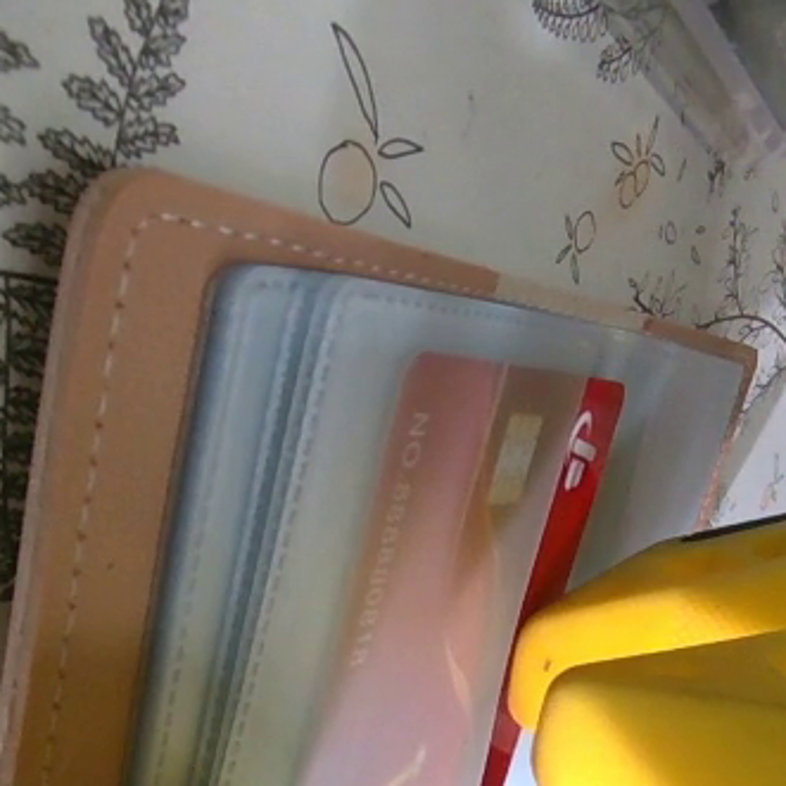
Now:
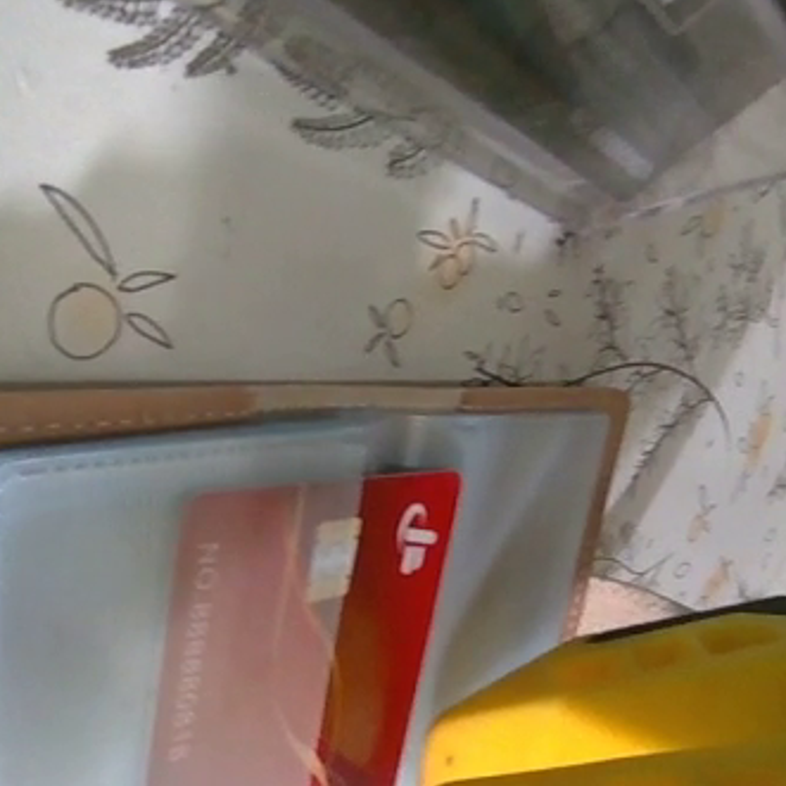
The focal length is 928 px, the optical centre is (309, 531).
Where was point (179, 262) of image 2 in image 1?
[428, 134]
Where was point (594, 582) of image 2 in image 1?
hidden
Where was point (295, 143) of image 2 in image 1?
[533, 25]
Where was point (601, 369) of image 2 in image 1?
[723, 317]
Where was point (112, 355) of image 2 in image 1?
[364, 224]
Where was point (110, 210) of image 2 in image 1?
[383, 64]
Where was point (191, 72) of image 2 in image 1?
out of view
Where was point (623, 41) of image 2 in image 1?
out of view
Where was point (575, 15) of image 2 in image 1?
out of view
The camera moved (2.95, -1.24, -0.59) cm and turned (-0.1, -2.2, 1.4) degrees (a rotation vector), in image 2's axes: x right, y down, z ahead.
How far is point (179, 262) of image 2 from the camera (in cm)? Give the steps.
Same point in image 1: (428, 134)
Lens distortion: small
Corrected for the turn = (428, 134) rotated by (0.1, 2.2, -1.4) degrees = (455, 127)
Disparity in x = 455 - 179 = 276 px
Pixels from centre = 455 - 309 = 146 px
Depth = (focal length * move right - pixels from centre * move ahead) / disparity = (928 * 2.95 - 146 * (-0.59)) / 276 = (2737.6 - (-86.14)) / 276 = 2823.74 / 276 = 10.2 cm
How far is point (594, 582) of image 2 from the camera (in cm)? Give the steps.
Same point in image 1: hidden, so can't triangulate
Depth: about 21.2 cm
